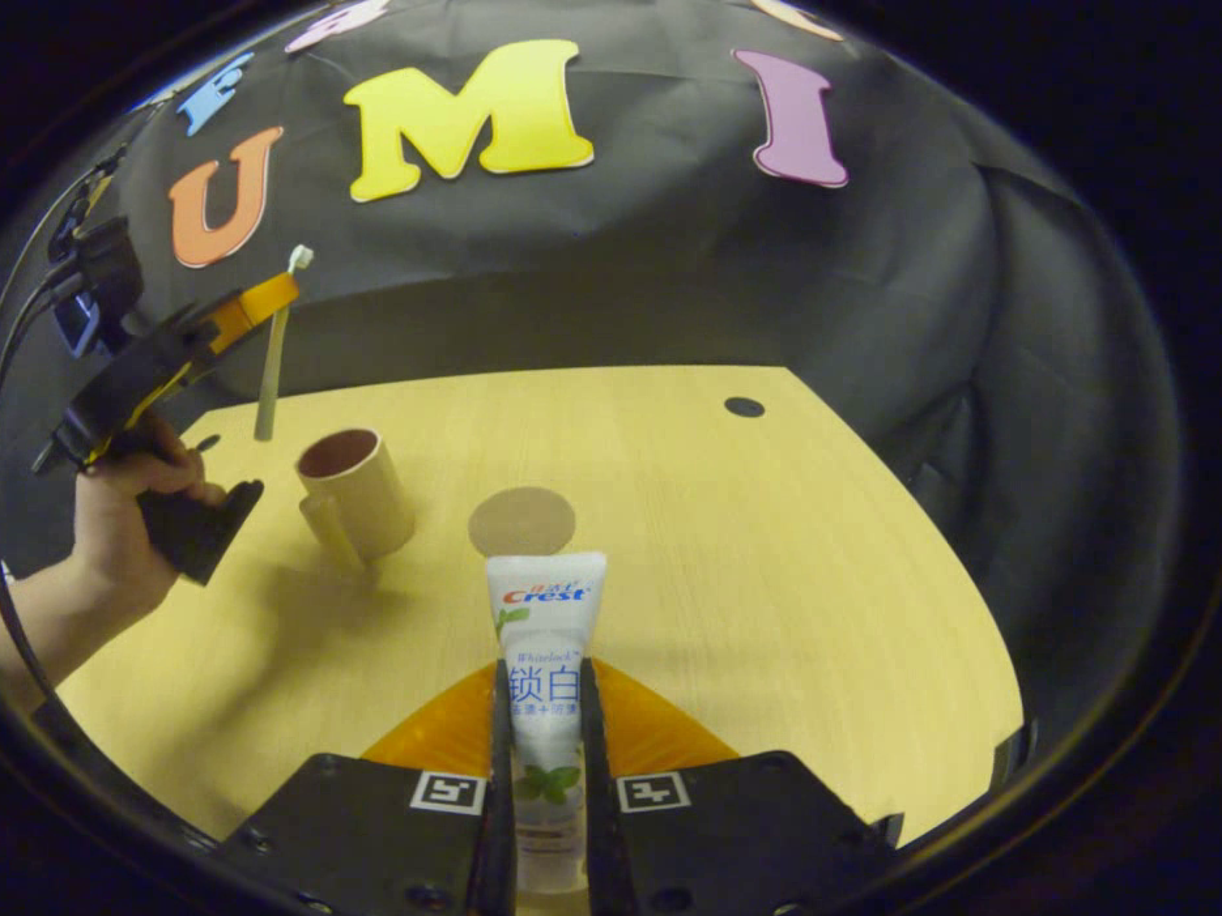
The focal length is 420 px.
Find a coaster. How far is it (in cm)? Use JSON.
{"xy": [522, 520], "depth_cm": 36.7}
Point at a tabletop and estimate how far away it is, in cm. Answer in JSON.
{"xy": [759, 588], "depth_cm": 28.7}
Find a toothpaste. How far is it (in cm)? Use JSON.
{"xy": [545, 654], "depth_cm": 13.6}
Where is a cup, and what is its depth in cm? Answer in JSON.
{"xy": [354, 494], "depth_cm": 29.2}
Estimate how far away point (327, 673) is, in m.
0.248
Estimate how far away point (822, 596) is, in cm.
27.1
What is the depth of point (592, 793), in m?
0.066
